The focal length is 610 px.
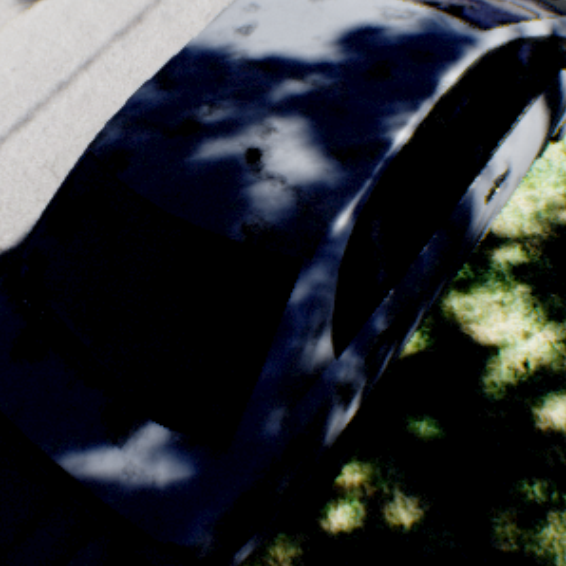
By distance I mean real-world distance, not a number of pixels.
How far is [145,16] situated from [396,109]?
396cm

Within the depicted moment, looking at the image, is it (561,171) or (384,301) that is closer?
(384,301)

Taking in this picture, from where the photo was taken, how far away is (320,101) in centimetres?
281

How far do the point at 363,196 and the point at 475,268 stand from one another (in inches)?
72.9

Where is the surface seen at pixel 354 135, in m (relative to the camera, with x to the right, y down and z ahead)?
(0.28, -0.64, 2.71)

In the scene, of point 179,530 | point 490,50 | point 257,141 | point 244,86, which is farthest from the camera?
point 490,50

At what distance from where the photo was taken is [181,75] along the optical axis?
9.91 feet

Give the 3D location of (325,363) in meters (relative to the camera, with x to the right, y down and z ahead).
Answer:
(0.15, 0.33, 2.66)

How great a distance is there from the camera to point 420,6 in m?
3.26

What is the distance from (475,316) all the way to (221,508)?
2244 mm

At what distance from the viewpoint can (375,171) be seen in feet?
8.67

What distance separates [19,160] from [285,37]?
288 centimetres

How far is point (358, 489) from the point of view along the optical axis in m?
3.54

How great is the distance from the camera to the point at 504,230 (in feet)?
14.3

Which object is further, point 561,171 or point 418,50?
point 561,171

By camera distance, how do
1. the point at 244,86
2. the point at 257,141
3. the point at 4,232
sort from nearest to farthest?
1. the point at 257,141
2. the point at 244,86
3. the point at 4,232

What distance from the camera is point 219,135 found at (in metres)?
2.75

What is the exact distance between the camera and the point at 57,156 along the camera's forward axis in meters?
4.87

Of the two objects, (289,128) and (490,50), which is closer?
(289,128)

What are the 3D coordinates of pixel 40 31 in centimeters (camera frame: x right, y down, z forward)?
(-245, -256, 569)

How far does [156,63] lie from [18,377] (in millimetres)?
3686

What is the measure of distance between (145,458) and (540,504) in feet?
7.14

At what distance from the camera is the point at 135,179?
108 inches
